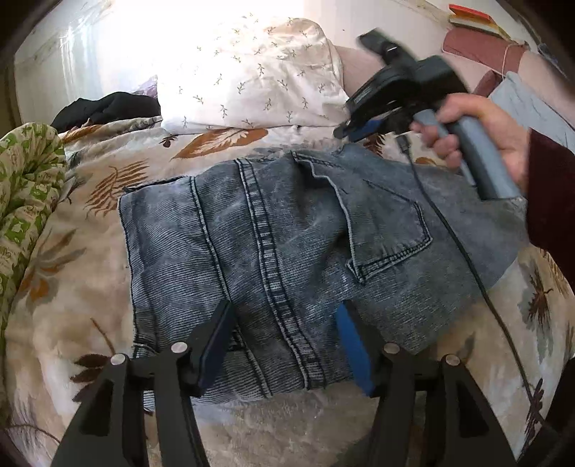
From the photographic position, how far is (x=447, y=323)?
11.3 cm

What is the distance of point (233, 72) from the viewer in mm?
286

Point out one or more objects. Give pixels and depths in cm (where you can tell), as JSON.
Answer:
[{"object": "white sprigged pillow", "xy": [251, 72], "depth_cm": 28.9}, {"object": "black garment", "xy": [107, 107]}, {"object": "dark red sleeve", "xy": [549, 193]}, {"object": "fleece leaf-print blanket", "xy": [72, 323]}, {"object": "green patterned cover", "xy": [25, 187]}, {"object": "back pocket", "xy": [388, 230], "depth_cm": 14.6}]

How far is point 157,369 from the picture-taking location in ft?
0.190

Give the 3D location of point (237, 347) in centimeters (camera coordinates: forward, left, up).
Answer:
(10.2, 2.3, -5.1)

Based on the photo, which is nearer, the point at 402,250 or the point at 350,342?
the point at 350,342

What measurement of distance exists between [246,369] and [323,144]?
311mm

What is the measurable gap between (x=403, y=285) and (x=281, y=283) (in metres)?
0.078

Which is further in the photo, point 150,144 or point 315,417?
point 150,144

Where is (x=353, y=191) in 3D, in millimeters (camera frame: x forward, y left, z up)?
(145, -49, 39)

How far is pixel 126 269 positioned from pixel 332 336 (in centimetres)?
16.2

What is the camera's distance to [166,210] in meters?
0.137

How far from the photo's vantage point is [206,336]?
79 millimetres

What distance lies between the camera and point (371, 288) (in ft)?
0.406

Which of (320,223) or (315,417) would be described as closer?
(315,417)

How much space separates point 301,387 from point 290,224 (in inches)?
3.72

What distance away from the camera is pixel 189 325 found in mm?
107

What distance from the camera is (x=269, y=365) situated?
0.330 ft
